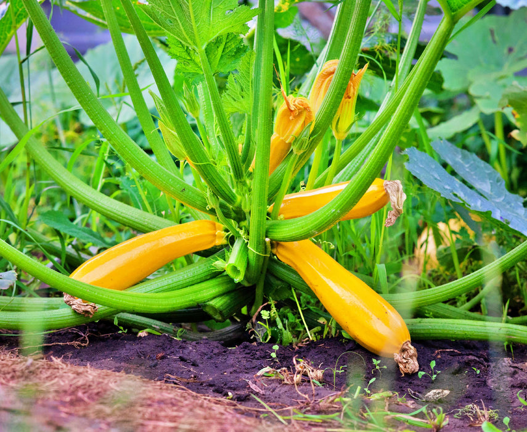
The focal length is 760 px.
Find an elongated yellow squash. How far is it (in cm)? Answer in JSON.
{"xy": [147, 253], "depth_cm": 87.0}
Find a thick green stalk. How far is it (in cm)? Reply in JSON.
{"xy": [377, 155], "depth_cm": 74.3}
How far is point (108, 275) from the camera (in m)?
0.853
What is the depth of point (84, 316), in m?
0.821
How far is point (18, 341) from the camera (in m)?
0.858
